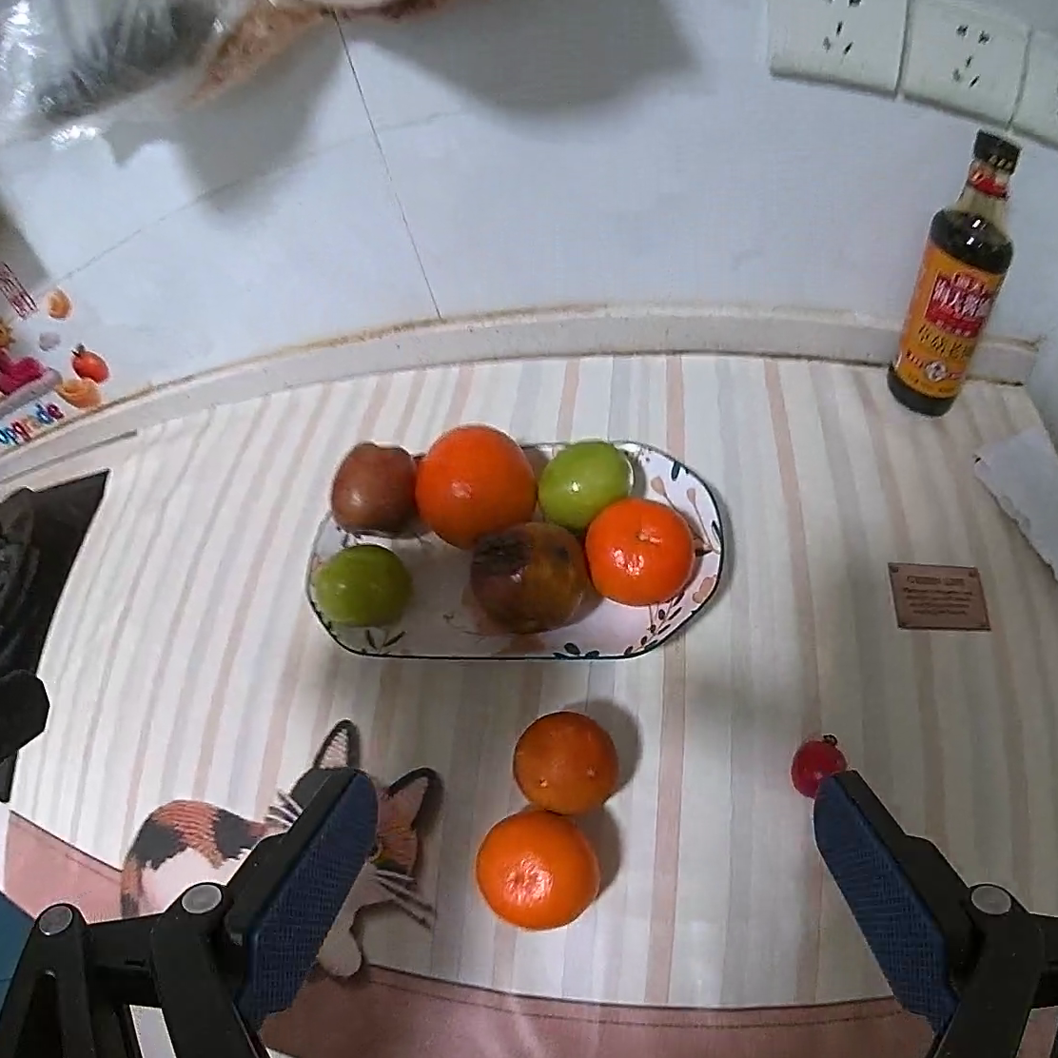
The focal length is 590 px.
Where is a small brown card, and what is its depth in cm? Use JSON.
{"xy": [938, 597], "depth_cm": 34.4}
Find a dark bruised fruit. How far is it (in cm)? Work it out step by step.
Pixel: (528, 577)
Edges: (472, 594), (586, 564)
Size in the image = sqrt((586 - 472)**2 + (594 - 564)**2) = 118 px
Actual size ~ 6.4 cm
Distance from the camera = focal length * actual size / size in the image = 590 * 6.4 / 118 = 32.0 cm
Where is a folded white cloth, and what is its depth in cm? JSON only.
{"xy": [1054, 520], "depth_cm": 34.2}
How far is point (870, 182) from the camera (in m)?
0.29
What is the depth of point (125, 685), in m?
0.38
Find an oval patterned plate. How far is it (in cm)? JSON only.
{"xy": [683, 616], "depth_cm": 32.6}
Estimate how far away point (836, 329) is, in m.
0.42
